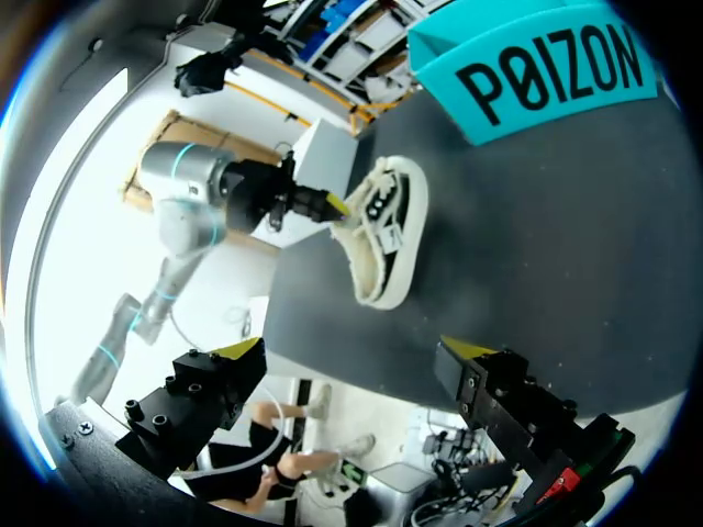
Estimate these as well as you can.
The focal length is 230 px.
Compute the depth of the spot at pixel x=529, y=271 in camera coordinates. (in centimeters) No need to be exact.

19 centimeters

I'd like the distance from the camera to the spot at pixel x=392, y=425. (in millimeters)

1011 millimeters

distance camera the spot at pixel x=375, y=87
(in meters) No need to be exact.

1.99 meters

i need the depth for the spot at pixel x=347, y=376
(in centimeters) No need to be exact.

36 centimeters

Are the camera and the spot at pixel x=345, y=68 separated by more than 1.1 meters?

yes

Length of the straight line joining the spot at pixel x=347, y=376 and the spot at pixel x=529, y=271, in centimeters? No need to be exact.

31 centimeters

